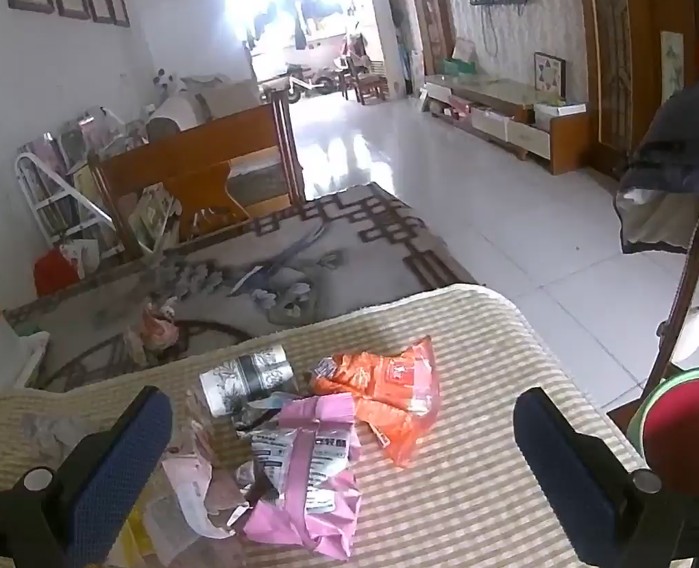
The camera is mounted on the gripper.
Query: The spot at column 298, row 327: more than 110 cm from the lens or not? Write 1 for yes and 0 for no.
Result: 0
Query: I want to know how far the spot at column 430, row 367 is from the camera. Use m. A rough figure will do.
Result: About 0.35 m from the camera.
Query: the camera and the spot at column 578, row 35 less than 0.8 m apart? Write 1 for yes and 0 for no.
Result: 0
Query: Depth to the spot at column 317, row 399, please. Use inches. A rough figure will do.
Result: The camera is 12 in from the spot at column 317, row 399.
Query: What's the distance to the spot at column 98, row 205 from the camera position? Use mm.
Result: Looks like 1036 mm.
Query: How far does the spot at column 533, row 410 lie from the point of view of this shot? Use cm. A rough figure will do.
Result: The spot at column 533, row 410 sits about 9 cm away.
